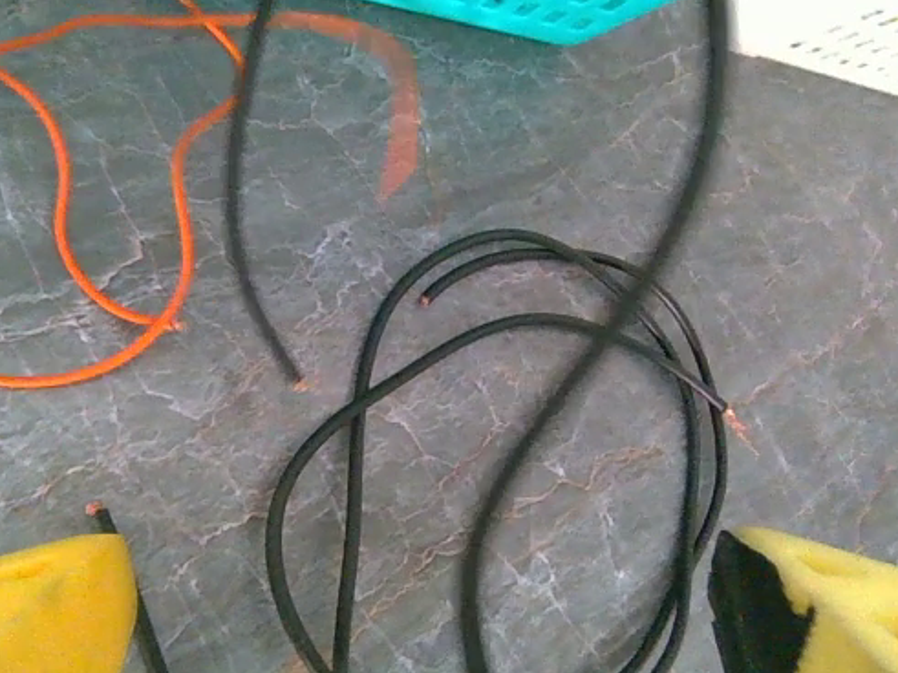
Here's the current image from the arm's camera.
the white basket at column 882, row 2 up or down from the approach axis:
up
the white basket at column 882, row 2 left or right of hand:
right
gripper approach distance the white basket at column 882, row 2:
0.191 m
